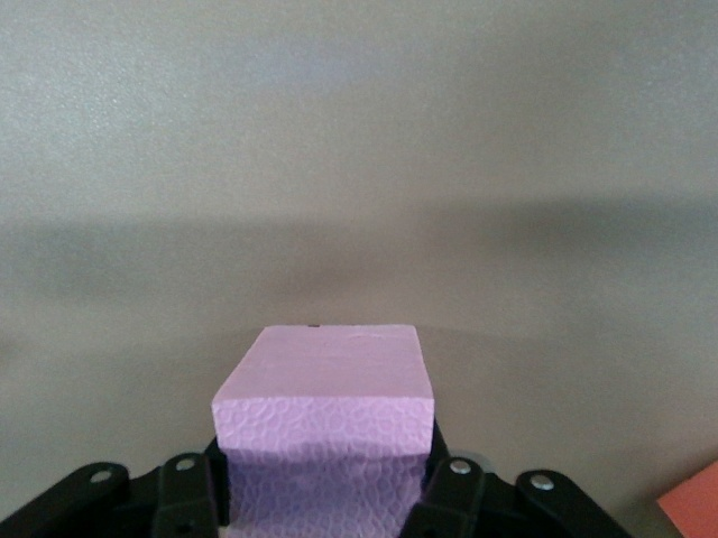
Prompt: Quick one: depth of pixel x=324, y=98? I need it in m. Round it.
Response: ~0.15 m.

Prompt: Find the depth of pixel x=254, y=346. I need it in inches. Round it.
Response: ~6 in.

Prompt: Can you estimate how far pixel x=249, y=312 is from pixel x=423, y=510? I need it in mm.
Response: ~103 mm.

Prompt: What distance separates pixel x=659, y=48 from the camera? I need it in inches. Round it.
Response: ~6 in.

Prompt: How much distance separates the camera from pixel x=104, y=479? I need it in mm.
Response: ~104 mm.

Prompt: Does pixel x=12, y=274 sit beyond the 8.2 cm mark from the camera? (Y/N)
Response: Y.

